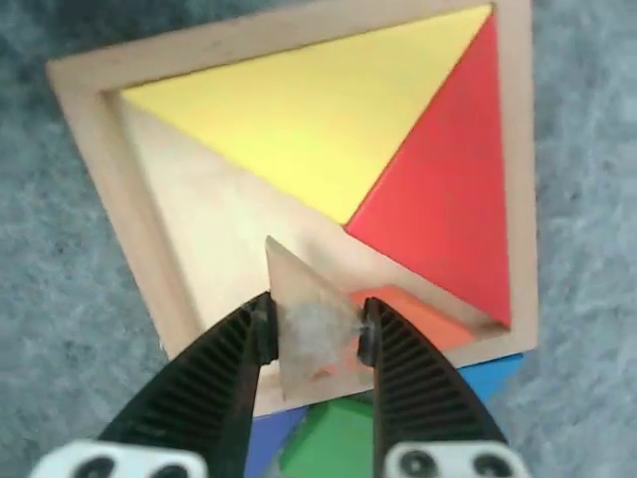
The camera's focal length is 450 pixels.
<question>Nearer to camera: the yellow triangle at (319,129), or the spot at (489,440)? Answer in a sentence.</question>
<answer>That's the spot at (489,440).</answer>
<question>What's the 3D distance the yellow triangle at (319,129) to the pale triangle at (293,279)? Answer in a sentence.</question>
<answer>It comes to 4.1 cm.</answer>
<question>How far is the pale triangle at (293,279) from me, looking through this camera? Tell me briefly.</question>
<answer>Maybe 12.0 cm.</answer>
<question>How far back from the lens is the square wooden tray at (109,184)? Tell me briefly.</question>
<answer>About 12.3 cm from the camera.</answer>
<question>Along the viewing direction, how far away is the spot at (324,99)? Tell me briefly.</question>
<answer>12.1 cm, roughly.</answer>
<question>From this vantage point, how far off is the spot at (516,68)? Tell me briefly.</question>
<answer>Depth: 12.5 cm.</answer>
